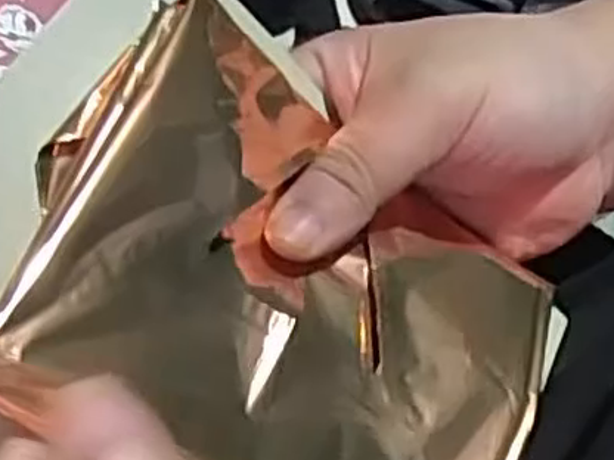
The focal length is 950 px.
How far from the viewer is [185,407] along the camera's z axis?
231 mm

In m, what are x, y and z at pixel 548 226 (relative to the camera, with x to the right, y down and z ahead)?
(0.078, -0.001, 0.325)

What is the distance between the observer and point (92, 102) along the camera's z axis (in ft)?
0.842

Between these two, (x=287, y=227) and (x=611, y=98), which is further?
(x=611, y=98)

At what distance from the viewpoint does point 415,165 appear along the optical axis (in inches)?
11.08

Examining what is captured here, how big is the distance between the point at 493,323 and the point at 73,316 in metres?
0.141

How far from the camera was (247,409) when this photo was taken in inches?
9.55

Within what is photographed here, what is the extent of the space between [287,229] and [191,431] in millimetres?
70

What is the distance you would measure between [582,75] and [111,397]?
197mm

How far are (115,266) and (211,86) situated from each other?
0.060 metres

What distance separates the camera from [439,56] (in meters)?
0.288

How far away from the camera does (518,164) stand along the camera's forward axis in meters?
0.295

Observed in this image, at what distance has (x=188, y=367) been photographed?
23.6cm

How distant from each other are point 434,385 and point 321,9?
21.34 inches

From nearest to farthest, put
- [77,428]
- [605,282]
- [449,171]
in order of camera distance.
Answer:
[77,428] → [449,171] → [605,282]

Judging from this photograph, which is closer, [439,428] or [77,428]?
[77,428]

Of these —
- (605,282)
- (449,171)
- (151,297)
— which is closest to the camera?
(151,297)

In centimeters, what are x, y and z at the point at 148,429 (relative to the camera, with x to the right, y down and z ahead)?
(-2.9, 3.7, 17.3)

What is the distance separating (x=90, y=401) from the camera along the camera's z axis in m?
0.173

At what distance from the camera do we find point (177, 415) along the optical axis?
0.753 ft

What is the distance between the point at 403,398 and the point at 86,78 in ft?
0.416

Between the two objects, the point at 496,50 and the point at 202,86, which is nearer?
the point at 202,86

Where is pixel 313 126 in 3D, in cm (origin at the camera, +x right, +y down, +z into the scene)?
(0.2, -3.1, 29.7)
